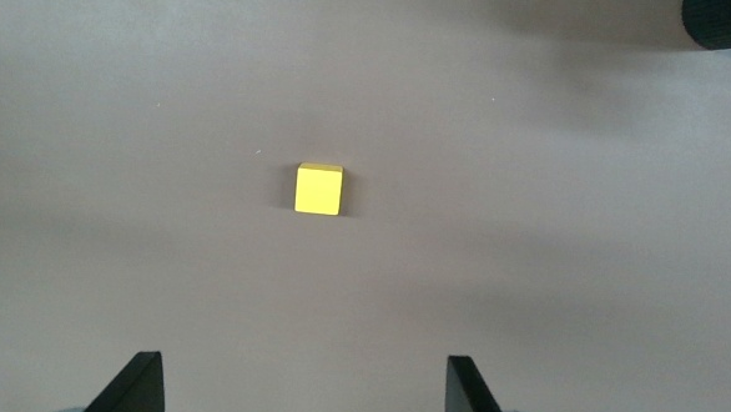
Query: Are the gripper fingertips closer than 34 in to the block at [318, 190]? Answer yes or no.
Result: yes
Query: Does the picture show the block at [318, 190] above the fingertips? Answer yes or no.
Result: yes
